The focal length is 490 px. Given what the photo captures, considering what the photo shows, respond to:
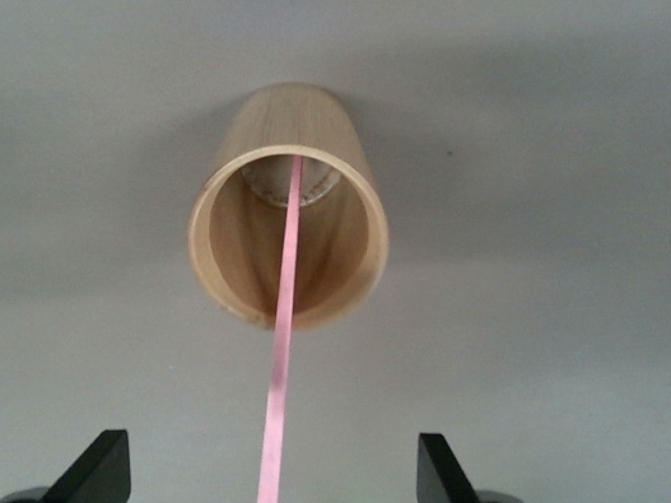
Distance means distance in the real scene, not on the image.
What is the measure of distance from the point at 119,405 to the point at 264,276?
0.793ft

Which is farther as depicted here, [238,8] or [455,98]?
[455,98]

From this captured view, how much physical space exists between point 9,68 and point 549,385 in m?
0.44

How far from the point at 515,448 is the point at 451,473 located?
0.38 metres

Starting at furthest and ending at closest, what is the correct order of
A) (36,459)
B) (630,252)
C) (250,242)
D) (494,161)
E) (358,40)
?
1. (36,459)
2. (630,252)
3. (494,161)
4. (358,40)
5. (250,242)

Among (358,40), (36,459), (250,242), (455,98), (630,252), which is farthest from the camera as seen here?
(36,459)

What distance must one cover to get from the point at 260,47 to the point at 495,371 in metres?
0.30

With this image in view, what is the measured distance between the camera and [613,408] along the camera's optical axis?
0.44 meters

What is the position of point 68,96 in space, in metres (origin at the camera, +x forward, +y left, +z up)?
(0.270, 0.150, 0.087)

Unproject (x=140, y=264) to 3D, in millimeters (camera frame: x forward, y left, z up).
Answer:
(328, 132, -9)

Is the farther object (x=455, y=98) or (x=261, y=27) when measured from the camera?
(x=455, y=98)

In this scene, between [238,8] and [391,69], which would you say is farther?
[391,69]

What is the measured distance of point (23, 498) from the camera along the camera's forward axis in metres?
0.11

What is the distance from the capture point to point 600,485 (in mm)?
494

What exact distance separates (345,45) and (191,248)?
0.15 m

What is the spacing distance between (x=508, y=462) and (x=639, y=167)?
0.29m

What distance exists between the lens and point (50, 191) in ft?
0.97

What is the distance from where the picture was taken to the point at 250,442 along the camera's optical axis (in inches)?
16.71

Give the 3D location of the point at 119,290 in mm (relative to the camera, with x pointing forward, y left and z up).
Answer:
(337, 152, -28)

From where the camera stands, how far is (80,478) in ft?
0.38

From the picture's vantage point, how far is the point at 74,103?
0.27m

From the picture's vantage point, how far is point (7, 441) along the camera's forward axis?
402mm

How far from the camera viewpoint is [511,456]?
0.46 metres
